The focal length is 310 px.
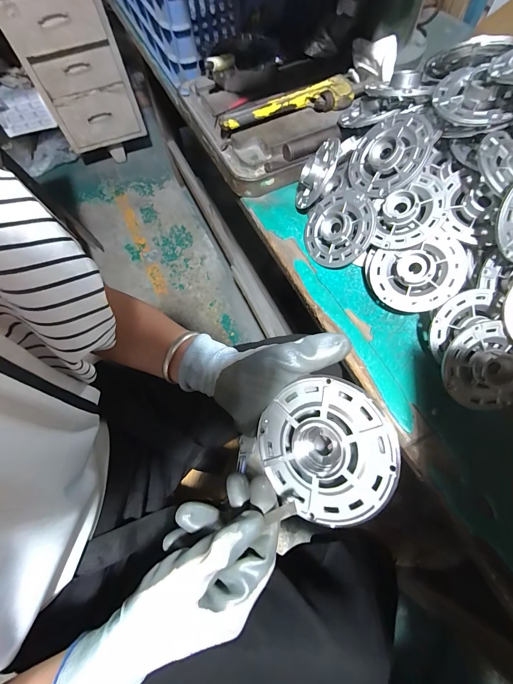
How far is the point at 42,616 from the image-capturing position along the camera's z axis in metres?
0.295

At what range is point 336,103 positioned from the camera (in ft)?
1.681

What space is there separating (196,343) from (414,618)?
1.146 m

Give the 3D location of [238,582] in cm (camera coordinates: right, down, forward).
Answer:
(-1.2, 16.2, 21.5)

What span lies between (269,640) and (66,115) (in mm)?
1795

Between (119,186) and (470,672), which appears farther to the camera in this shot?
(119,186)

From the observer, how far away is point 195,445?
0.435 metres

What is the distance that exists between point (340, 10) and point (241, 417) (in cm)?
77.9

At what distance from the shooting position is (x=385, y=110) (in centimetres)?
46.3

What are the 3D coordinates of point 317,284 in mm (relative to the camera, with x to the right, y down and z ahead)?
(93, -90, 468)

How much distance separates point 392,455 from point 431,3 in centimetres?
109.8

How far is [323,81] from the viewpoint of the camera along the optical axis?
0.520 meters

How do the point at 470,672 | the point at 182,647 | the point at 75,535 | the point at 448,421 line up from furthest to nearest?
the point at 470,672, the point at 448,421, the point at 75,535, the point at 182,647

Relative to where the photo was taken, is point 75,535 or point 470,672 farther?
point 470,672

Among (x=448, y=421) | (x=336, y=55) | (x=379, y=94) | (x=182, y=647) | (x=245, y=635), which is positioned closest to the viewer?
(x=182, y=647)

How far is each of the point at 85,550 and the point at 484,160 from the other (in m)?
0.613

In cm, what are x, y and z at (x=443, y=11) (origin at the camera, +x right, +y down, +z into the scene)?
(45.8, -81.3, 72.1)

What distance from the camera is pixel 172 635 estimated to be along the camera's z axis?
209 mm

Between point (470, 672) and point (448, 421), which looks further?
point (470, 672)

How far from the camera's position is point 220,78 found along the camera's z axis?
21.06 inches

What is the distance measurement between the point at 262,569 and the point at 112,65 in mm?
1684

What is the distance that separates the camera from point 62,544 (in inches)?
10.32

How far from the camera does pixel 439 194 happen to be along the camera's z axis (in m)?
0.393
